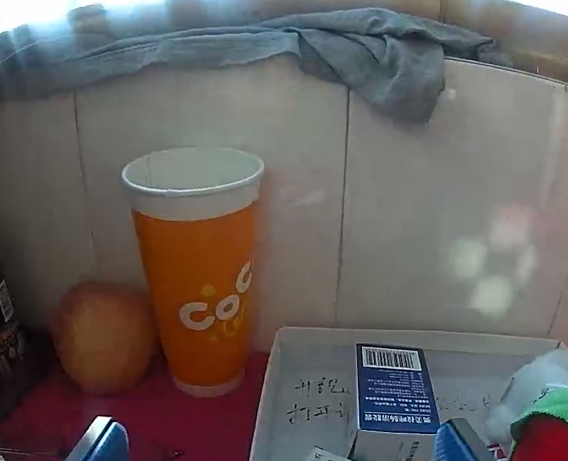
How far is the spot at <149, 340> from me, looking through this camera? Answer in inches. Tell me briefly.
The spot at <149, 340> is at a depth of 11.6 inches.
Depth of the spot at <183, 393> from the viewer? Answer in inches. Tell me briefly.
Relative to the camera, the spot at <183, 393> sits at a depth of 11.9 inches.
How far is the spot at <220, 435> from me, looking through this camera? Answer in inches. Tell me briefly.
The spot at <220, 435> appears at a camera distance of 10.6 inches.
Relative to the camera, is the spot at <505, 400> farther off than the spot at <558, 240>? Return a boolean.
false
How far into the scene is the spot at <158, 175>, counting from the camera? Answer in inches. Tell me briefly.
In camera coordinates, the spot at <158, 175> has a depth of 11.0 inches.
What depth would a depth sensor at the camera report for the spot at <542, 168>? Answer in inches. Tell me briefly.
The camera is separated from the spot at <542, 168> by 10.9 inches.
